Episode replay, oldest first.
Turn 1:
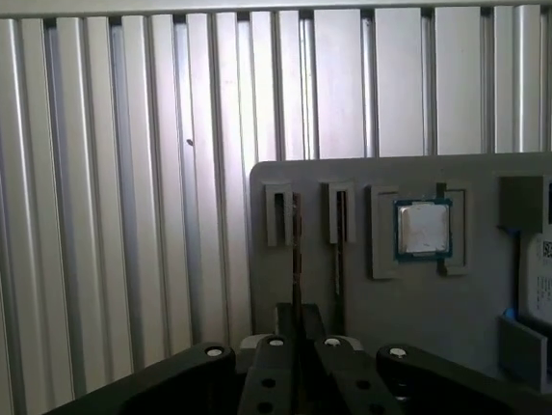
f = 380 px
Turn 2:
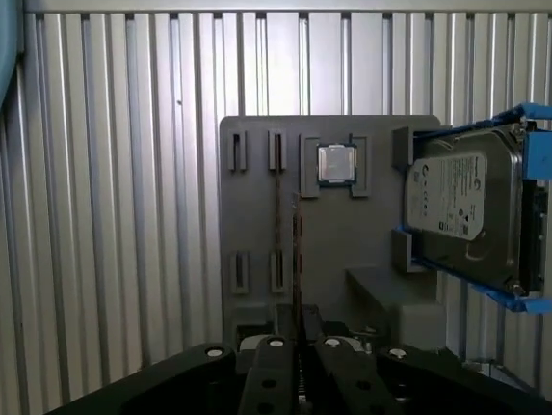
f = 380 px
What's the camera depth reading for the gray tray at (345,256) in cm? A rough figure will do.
36 cm
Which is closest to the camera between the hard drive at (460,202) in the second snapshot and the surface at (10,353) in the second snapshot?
the hard drive at (460,202) in the second snapshot
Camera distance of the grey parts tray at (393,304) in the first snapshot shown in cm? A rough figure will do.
25 cm
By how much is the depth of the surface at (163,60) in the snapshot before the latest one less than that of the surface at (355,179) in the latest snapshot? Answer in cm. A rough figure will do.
11 cm
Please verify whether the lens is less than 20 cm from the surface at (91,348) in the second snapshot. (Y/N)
N
